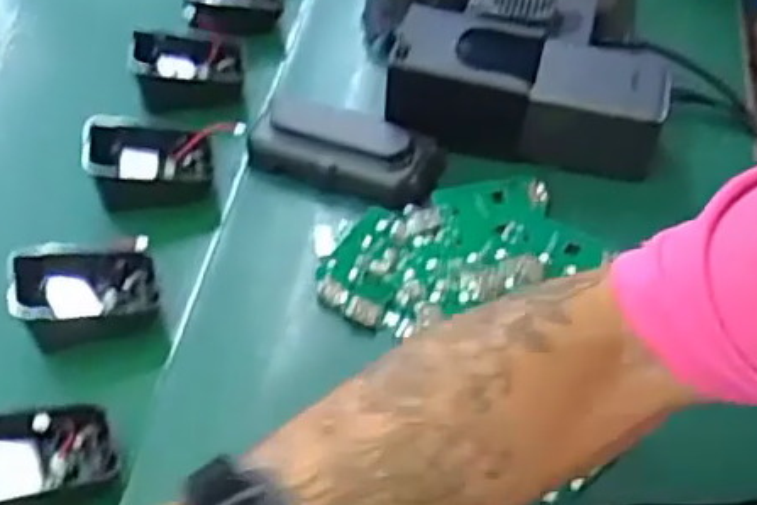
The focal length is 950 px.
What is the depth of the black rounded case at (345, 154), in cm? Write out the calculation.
Edges: (248, 130), (439, 177)
True span ≈ 11.2 cm
Span in the image = √((439 − 248)² + (177 − 130)²) = 197 px
Depth = focal length × true span ÷ span in the image = 950 × 11.2 ÷ 197 = 54.0 cm
